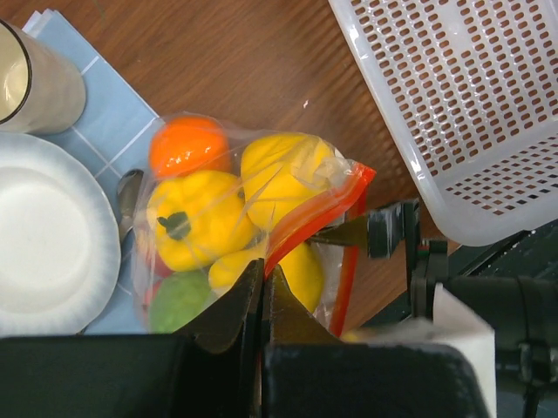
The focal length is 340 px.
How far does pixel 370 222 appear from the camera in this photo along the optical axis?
154 mm

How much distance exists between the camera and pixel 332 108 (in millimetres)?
353

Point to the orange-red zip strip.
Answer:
(306, 223)

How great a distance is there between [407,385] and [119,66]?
0.396 meters

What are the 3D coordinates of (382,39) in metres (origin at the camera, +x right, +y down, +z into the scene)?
(0.098, -0.173, 0.339)

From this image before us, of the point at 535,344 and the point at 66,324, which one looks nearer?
the point at 535,344

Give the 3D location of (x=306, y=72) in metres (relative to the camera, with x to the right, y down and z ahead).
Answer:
(0.022, -0.143, 0.348)

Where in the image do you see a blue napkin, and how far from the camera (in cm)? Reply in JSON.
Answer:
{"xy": [105, 113], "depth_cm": 34.6}

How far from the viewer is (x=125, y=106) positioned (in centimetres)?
34.6

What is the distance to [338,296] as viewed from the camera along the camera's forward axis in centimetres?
27.0

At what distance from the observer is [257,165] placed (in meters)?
0.236

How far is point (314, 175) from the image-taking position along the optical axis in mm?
223

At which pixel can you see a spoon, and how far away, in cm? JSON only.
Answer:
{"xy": [129, 192], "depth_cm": 33.3}

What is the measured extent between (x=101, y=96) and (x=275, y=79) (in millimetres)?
178

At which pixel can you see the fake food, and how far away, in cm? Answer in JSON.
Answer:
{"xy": [196, 217], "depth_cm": 23.7}

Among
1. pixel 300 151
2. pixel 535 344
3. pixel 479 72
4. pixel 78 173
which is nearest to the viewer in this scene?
pixel 535 344

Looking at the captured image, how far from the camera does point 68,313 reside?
13.27 inches

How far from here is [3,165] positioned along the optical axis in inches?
12.59

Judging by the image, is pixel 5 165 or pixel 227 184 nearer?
pixel 227 184

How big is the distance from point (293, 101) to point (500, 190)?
219 mm

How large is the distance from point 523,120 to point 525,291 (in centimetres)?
27.0

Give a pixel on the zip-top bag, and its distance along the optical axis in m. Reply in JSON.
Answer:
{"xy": [261, 174], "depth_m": 0.231}

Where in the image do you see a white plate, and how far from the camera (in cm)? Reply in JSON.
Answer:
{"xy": [47, 244], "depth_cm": 34.9}
